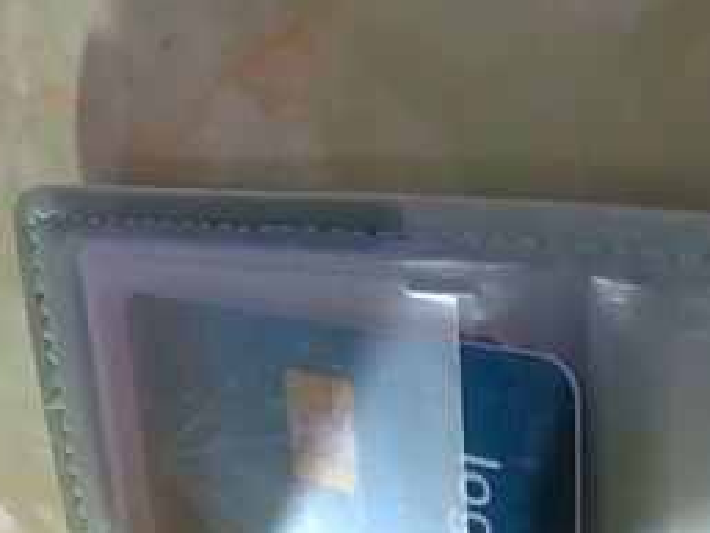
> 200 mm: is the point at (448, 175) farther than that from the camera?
no
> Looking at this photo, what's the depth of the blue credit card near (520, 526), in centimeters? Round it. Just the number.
9
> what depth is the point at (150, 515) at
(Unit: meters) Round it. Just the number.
0.13
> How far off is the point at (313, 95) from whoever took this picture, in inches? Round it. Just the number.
4
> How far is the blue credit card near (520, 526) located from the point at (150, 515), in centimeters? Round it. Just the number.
5
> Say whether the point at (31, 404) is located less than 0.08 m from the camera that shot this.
no
